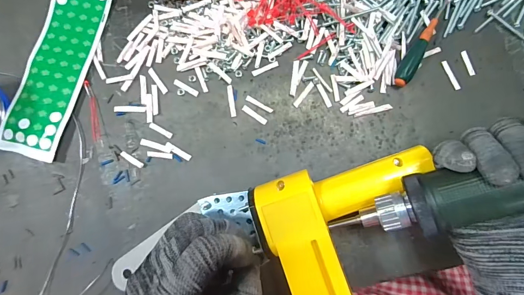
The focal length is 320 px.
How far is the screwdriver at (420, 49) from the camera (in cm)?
32.0
